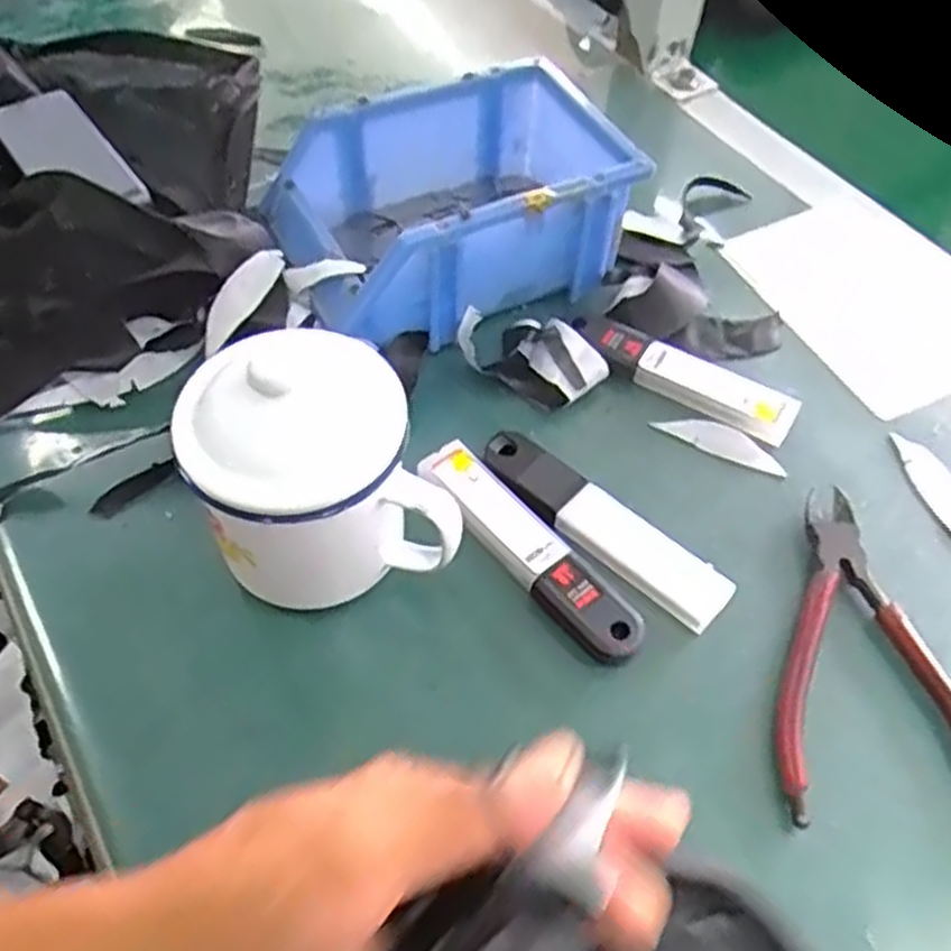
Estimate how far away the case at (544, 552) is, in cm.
38.3
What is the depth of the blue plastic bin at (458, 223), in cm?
46.7
